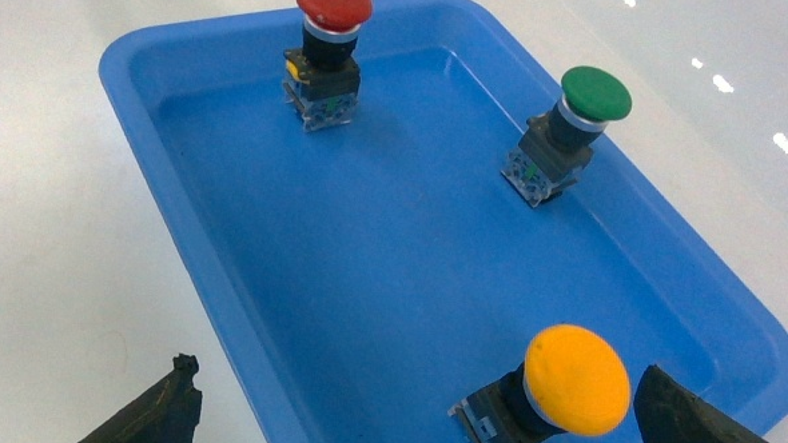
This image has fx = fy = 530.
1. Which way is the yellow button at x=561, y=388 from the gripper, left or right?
right
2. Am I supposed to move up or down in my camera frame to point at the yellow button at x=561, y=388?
down
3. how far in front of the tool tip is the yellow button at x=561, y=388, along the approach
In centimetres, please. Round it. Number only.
5
